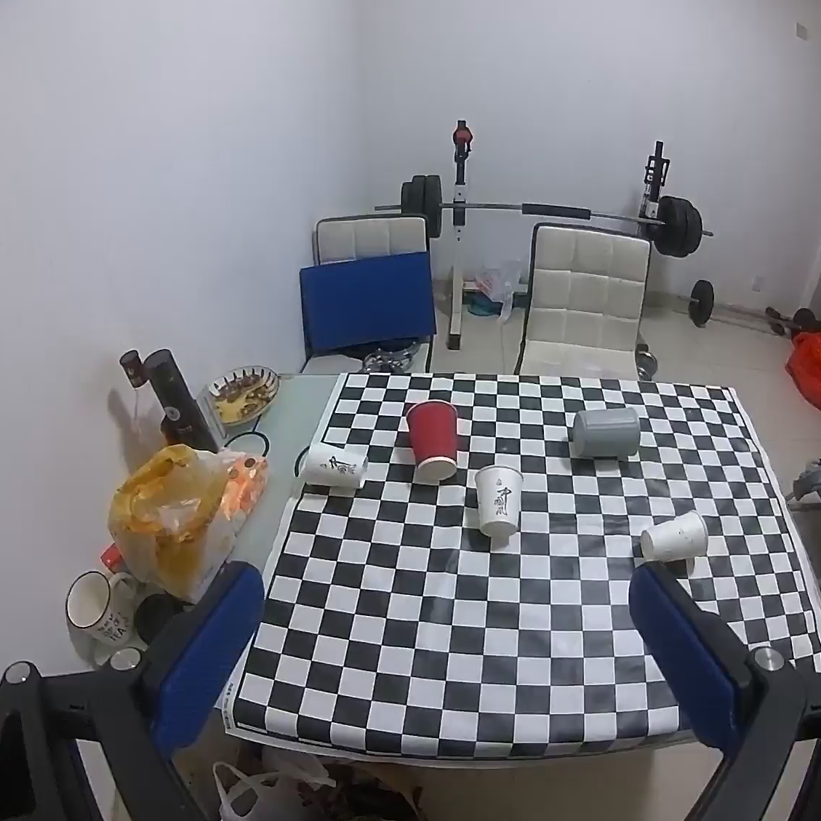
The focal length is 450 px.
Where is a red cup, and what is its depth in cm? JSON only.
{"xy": [433, 440], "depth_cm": 70.8}
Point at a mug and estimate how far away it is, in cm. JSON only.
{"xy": [95, 606], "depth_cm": 48.0}
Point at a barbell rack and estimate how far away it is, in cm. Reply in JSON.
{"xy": [542, 211], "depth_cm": 194.4}
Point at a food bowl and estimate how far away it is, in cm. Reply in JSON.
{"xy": [242, 393], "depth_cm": 88.4}
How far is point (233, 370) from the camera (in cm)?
92.5
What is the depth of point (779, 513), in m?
0.646
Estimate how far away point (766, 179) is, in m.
1.855
